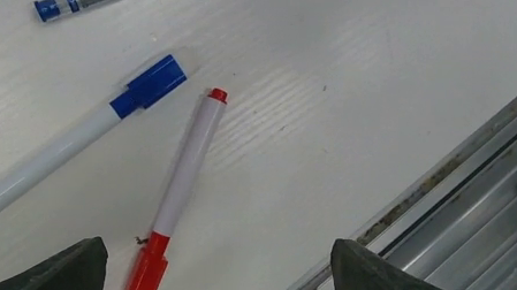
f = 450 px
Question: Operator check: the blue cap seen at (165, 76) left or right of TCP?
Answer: left

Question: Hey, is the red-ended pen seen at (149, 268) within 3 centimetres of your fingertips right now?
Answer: No.

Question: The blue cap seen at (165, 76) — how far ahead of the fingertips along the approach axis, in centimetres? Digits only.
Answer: 7.8

